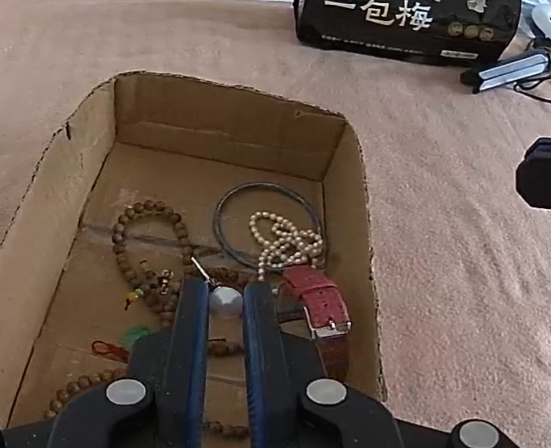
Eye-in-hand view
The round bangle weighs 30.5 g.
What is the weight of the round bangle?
The round bangle weighs 30.5 g.

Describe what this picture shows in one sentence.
A gripper reaches into an open cardboard box holding beaded strands, a pearl-like strand, a round bangle, a green pendant and a red-strapped watch, with a black package on the surface behind it.

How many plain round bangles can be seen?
There is one plain round bangle.

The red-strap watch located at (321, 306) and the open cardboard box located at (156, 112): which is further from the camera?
The open cardboard box.

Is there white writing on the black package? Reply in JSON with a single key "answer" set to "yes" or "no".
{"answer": "yes"}

